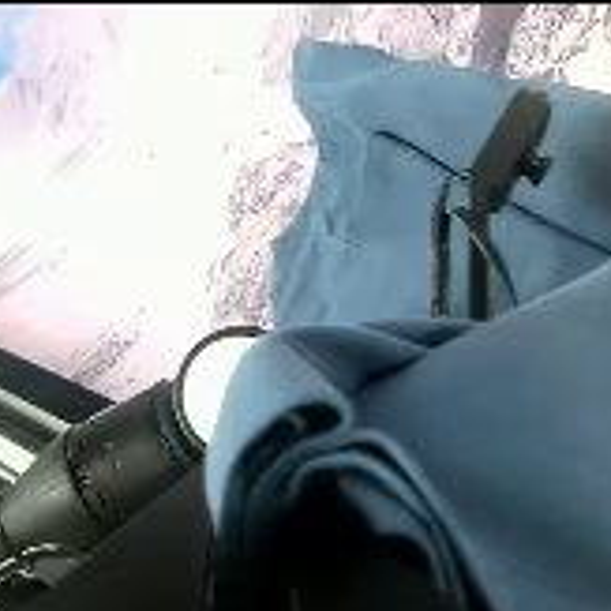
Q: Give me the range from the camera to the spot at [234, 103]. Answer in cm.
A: The camera is 61.8 centimetres from the spot at [234, 103].
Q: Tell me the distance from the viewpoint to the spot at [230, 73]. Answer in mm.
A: 619 millimetres, roughly.
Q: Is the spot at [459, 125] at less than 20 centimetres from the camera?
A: Nope.
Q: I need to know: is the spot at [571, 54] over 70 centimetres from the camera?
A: Nope.
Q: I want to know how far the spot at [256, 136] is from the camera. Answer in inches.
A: Estimated at 23.9 inches.
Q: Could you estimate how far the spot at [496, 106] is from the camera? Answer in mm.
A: About 460 millimetres.
